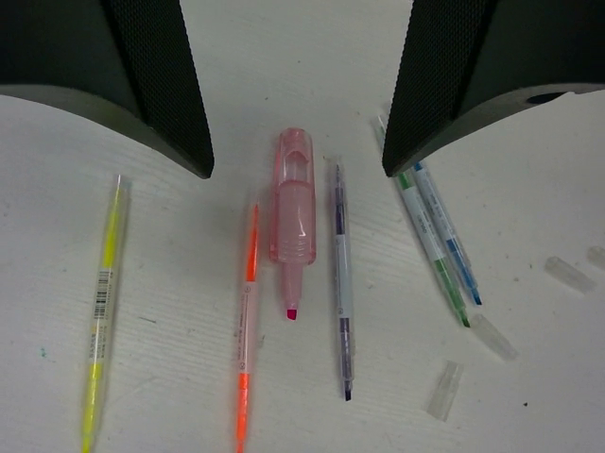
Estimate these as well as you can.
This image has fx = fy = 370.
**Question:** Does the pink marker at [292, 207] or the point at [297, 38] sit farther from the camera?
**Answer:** the point at [297, 38]

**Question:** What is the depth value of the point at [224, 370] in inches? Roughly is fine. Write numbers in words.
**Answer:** eight inches

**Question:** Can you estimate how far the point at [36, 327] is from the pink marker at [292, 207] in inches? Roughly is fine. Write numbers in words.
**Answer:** six inches

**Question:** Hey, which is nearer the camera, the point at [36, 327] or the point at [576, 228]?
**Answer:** the point at [36, 327]

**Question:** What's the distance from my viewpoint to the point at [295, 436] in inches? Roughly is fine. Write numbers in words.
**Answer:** eight inches

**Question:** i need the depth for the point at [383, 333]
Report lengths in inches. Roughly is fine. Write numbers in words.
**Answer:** nine inches

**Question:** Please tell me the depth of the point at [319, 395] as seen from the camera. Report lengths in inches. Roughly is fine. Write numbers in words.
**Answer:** eight inches

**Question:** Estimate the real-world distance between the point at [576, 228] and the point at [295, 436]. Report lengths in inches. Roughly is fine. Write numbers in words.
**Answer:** nine inches

